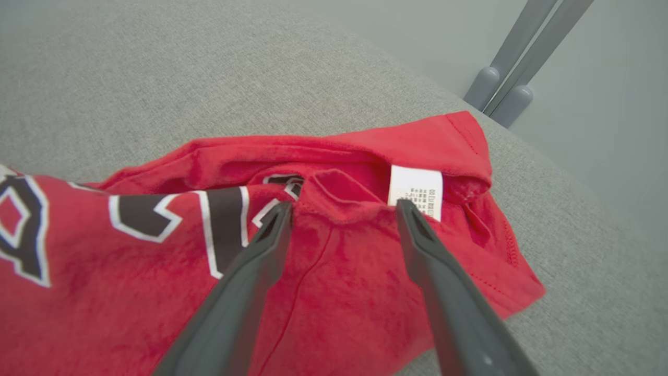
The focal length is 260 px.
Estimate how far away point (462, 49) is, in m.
0.48
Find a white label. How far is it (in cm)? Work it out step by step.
Pixel: (416, 190)
Edge pixels: (389, 189), (442, 196)
Size in pixels = sqrt((442 - 389)^2 + (196 - 189)^2) = 53 px
Real size ≈ 2.6 cm
Depth = focal length * real size / size in pixels = 260 * 2.6 / 53 = 12.8 cm
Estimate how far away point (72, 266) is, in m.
0.09
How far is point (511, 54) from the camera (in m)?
0.43
